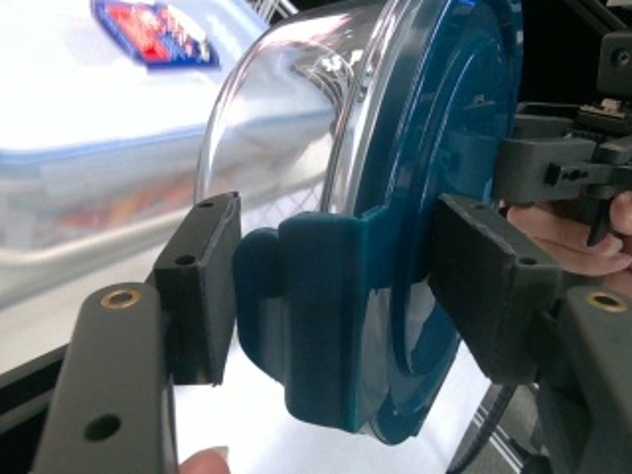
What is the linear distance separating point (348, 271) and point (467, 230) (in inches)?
1.16

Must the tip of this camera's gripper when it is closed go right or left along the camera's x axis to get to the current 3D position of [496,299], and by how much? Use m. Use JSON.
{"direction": "right", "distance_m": 0.033}

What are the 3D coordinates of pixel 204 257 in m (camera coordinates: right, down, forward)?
(-0.022, 0.004, 0.084)

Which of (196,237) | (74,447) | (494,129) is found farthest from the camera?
(494,129)

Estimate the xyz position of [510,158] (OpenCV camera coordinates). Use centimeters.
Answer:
(7.5, -3.0, 16.6)

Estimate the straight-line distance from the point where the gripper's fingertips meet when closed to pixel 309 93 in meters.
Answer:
0.038

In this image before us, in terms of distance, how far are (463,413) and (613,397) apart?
56.8cm

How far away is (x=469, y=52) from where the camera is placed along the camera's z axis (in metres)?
0.119

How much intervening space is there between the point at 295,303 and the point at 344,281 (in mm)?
13

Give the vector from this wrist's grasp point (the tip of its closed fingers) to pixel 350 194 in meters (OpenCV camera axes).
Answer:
(0.005, -0.005, -0.009)

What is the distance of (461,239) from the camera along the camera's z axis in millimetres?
101

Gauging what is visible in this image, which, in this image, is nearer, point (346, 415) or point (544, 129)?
point (346, 415)

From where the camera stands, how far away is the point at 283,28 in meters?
0.148

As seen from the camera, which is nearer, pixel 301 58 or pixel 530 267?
pixel 530 267

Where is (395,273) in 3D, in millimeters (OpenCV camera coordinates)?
(21, 9, 110)

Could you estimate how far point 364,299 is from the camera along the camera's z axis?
0.097 meters

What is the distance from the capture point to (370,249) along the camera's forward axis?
94mm

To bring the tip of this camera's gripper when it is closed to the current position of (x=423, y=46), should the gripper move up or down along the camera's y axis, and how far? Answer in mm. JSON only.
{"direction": "up", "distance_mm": 38}

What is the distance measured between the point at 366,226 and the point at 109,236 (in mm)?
154

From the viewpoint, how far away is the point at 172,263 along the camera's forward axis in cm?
8.2

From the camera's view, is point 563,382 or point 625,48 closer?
point 563,382

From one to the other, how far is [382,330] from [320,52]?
3.13 inches

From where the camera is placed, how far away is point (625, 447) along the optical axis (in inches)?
1.99

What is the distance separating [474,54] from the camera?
12.3 cm

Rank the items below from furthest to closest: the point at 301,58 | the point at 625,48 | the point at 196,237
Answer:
the point at 625,48 > the point at 301,58 > the point at 196,237

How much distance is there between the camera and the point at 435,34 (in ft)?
0.316

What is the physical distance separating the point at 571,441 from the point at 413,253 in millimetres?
54
